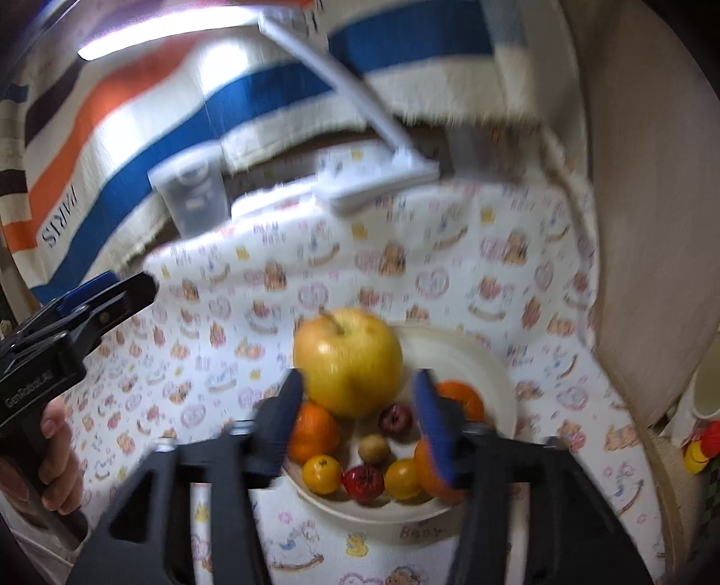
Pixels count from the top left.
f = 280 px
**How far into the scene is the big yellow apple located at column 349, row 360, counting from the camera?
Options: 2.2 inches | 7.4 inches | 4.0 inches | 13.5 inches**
7.4 inches

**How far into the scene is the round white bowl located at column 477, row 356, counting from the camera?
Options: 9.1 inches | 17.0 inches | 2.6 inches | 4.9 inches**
9.1 inches

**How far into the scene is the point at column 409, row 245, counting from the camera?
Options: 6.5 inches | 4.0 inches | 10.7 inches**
10.7 inches

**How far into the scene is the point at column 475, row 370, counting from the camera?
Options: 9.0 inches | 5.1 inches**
9.0 inches

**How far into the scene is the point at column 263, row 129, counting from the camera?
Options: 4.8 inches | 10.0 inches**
10.0 inches

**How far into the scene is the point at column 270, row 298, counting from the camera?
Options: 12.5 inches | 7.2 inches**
12.5 inches

